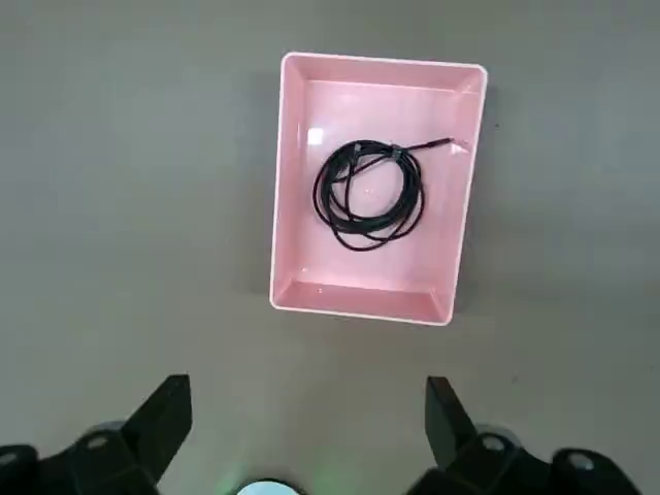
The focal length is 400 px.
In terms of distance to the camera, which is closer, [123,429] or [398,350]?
[123,429]

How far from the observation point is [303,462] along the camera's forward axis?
701mm

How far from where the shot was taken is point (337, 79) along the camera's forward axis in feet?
1.837

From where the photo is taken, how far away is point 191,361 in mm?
677

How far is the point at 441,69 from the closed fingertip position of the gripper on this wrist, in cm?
44.8

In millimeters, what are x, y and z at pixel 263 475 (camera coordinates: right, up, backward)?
(-123, -400, -713)

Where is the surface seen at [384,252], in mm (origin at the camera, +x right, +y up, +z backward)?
(80, 2, -614)

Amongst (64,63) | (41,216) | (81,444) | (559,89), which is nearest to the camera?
(81,444)

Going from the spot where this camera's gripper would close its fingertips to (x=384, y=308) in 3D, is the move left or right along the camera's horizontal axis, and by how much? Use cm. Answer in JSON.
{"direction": "right", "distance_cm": 8.2}

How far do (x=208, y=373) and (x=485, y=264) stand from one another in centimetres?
48.5

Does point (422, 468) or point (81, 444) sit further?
point (422, 468)

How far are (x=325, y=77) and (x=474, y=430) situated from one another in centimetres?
53.7

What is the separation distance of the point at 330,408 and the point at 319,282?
22.2cm

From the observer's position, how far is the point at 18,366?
0.707 m

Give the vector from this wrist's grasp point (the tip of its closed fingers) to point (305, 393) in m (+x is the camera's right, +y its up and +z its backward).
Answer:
(-0.036, -0.185, -0.516)

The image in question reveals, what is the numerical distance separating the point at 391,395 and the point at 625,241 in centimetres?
42.4

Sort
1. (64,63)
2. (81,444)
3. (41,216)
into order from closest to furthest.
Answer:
(81,444), (64,63), (41,216)

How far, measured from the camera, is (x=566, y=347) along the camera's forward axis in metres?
0.622

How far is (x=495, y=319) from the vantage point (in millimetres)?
620

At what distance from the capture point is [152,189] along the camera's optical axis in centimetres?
61.9

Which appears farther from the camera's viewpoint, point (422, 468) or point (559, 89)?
point (422, 468)

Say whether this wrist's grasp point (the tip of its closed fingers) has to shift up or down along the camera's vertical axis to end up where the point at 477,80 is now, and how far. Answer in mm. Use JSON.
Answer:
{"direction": "up", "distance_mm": 256}

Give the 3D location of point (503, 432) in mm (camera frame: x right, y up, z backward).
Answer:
(286, -299, -661)

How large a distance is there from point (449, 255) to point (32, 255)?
0.668 metres

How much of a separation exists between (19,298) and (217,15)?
569mm

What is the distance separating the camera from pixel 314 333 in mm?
649

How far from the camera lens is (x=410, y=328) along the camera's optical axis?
0.634 metres
